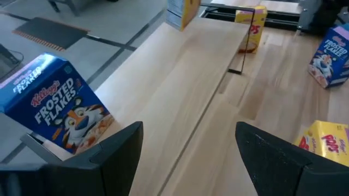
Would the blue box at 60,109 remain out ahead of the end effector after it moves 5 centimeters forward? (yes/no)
yes
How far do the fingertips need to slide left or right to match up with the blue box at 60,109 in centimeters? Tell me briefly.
Just about 13.7 centimeters to the left.
